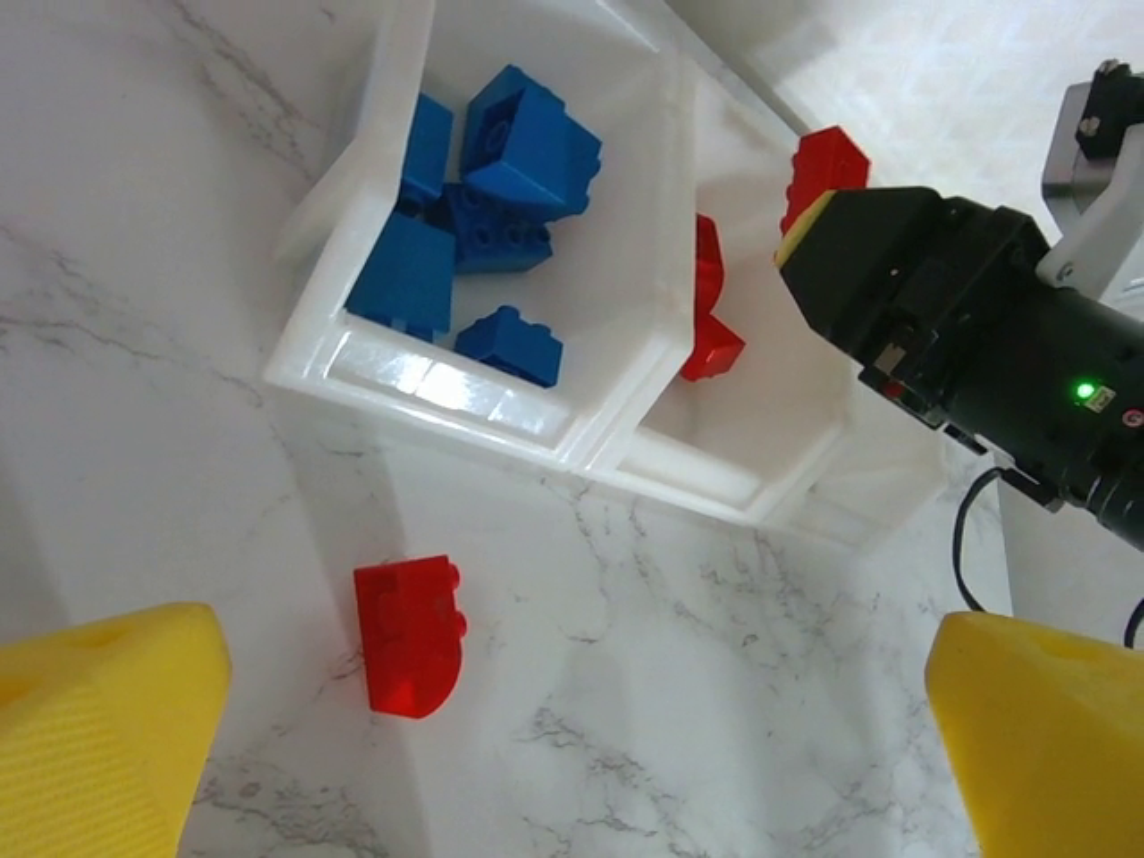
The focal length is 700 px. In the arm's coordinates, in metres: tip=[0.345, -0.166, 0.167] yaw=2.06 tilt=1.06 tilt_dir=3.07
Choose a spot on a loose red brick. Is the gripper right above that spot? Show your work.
Loose red brick: at (412, 635)
Spot straight below the gripper: (215, 642)
Offset right in the image ~ 0.047 m
Offset up in the image ~ 0.003 m
Image right, in the arm's axes = (cos(yaw), sin(yaw)) = (cos(2.06), sin(2.06)) = (-0.470, 0.883)
Image up, in the arm's axes = (-sin(yaw), cos(yaw)) = (-0.883, -0.470)
Move = offset right * image right + offset up * image up = 0.047 * (-0.470, 0.883) + 0.003 * (-0.883, -0.470) = (-0.025, 0.040) m
New position = tip + move = (0.345, -0.166) + (-0.025, 0.040) = (0.320, -0.126) m
Length of the move = sqrt((-0.025)**2 + 0.040**2) = 0.047 m
Lined up (within 0.02 m)? 0.047 >= 0.02, so no
